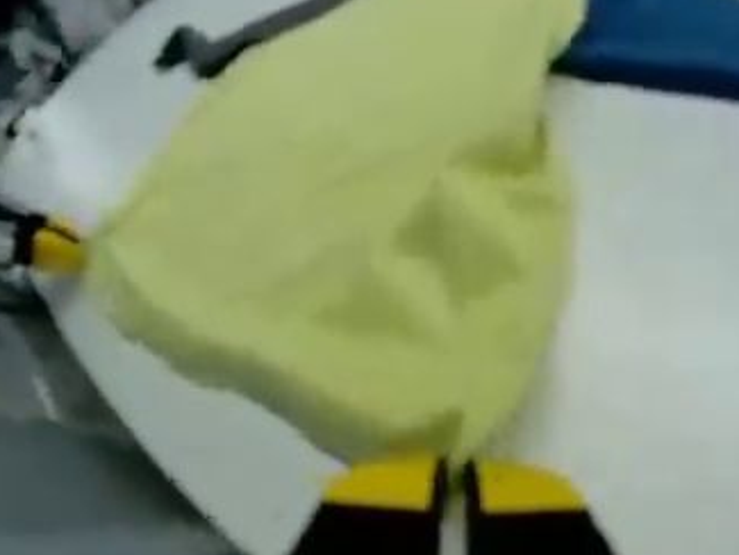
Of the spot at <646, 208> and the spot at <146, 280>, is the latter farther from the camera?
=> Yes.
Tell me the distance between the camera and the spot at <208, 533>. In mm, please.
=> 173
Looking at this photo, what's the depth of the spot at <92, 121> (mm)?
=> 652
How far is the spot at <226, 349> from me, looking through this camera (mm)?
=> 190
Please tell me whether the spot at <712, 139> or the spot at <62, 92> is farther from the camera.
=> spot at <62, 92>
